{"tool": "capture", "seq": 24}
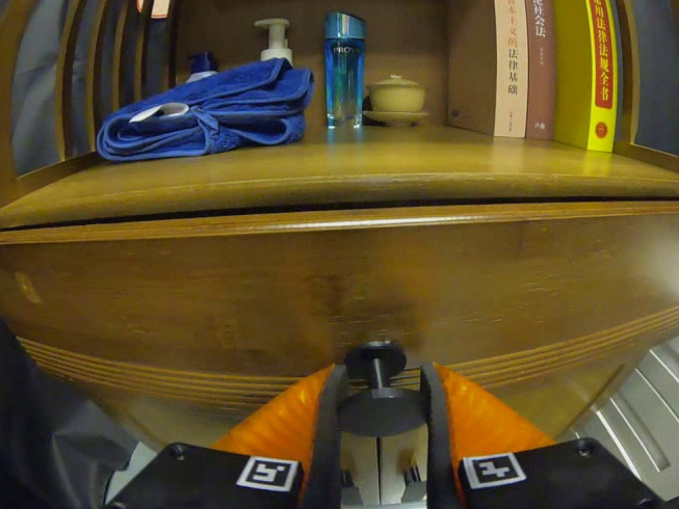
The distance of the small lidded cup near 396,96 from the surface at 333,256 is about 33.7 centimeters.
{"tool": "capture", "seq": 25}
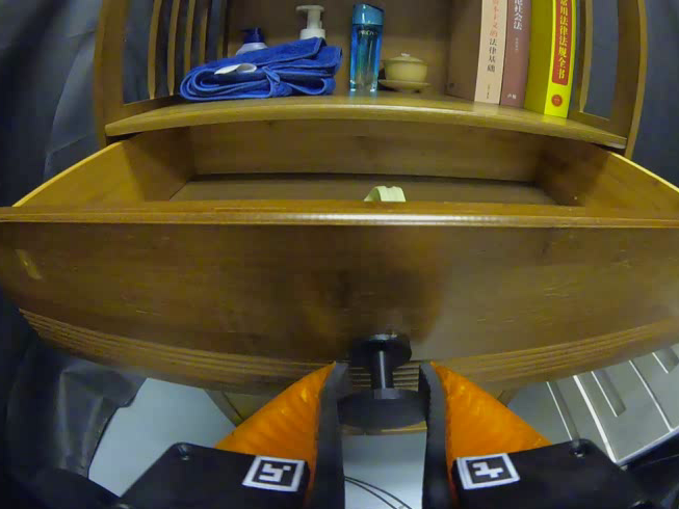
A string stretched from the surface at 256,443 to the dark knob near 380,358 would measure 6.8 centimeters.
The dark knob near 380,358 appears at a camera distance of 13.5 centimeters.
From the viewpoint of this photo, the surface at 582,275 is 12.1 centimeters away.
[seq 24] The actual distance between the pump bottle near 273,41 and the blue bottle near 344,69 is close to 11.6 centimeters.
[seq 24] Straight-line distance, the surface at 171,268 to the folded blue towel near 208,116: 15.4 centimeters.
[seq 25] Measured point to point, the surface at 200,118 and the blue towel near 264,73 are 11.6 centimeters apart.
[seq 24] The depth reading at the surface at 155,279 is 13.1 centimeters.
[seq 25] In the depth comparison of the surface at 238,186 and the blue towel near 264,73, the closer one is the blue towel near 264,73.
